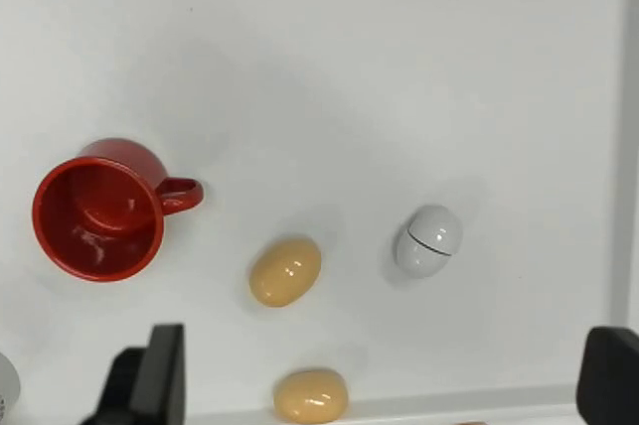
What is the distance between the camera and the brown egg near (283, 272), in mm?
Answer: ~558mm
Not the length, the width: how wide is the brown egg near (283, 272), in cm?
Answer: ~4.5cm
